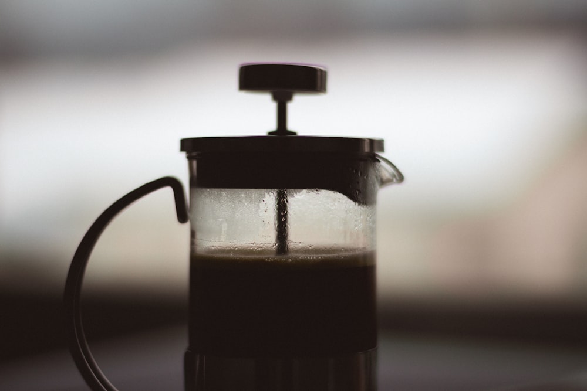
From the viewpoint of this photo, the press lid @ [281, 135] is 0.391 m away.
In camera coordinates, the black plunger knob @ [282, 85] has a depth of 0.401 m.
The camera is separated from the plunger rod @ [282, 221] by 0.402 m.
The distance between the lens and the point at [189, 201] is 0.428 m.
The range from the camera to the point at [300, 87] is 0.403 m.
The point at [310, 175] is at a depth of 0.396 m.
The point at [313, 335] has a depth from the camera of 0.394 m.
